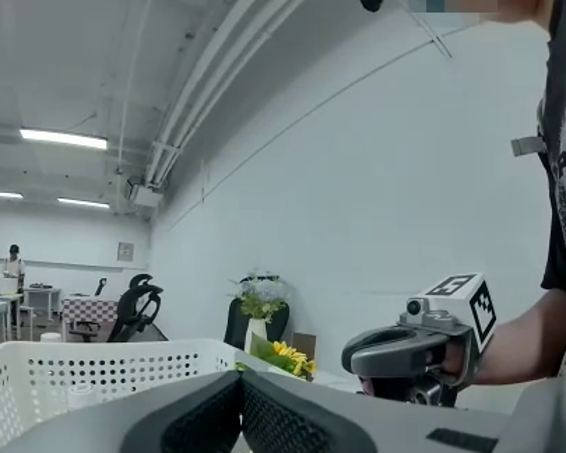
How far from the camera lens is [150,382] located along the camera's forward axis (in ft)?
0.77

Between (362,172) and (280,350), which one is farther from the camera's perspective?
(362,172)

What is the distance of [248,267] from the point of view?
1.56 meters

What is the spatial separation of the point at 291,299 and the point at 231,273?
0.75m

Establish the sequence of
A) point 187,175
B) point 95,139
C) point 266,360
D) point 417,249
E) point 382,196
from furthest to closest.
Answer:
point 187,175 > point 95,139 > point 382,196 > point 417,249 > point 266,360

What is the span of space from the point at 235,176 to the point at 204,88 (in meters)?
0.87

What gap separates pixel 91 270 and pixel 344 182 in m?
6.10

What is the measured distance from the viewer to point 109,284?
13.938 feet

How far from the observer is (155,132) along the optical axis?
121.23 inches

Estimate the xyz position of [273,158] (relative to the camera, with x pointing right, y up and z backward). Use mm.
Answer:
(-63, 500, -1569)

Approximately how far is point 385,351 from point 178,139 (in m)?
2.78

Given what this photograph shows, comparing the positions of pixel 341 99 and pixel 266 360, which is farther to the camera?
pixel 341 99

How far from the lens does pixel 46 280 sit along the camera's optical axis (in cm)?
314.8

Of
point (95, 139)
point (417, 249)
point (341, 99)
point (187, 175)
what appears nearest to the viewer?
point (417, 249)

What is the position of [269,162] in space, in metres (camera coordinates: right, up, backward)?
(-0.096, 0.478, -1.596)

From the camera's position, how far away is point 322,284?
1.06 meters

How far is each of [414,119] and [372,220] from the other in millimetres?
482

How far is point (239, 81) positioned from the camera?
91.03 inches

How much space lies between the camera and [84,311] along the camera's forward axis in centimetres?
216.0

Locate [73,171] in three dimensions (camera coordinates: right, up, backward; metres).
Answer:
(-4.419, 1.474, -3.272)

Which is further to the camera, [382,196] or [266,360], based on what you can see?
[382,196]

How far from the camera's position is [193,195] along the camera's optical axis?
2.85 m

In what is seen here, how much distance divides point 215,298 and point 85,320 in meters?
2.48
